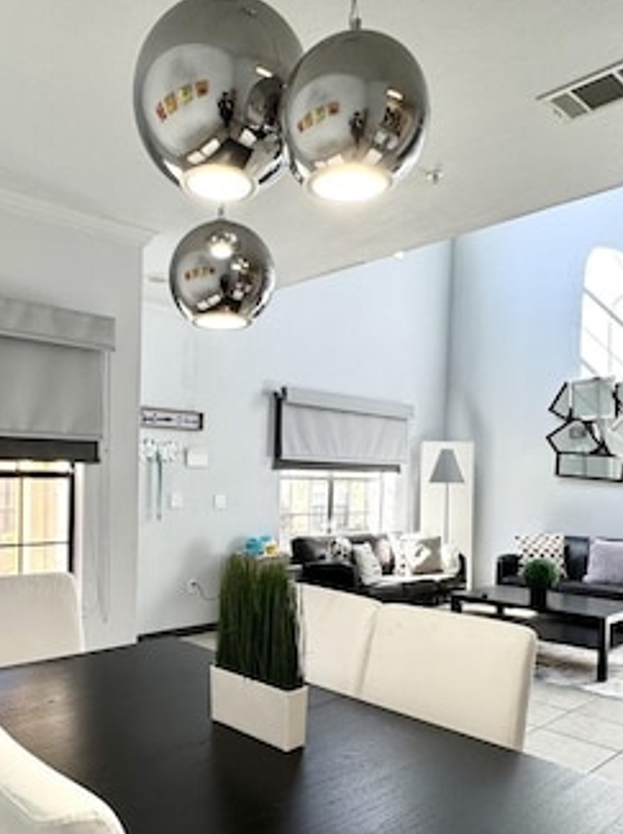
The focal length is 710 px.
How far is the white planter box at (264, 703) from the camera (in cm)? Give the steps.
Endpoints: (209, 699), (306, 721)
Real size ≈ 22.5 cm
Size in pixels = √((306 - 209)² + (721 - 699)²) = 99 px
Depth = focal length · real size / size in pixels = 710 · 22.5 / 99 = 161.4 cm
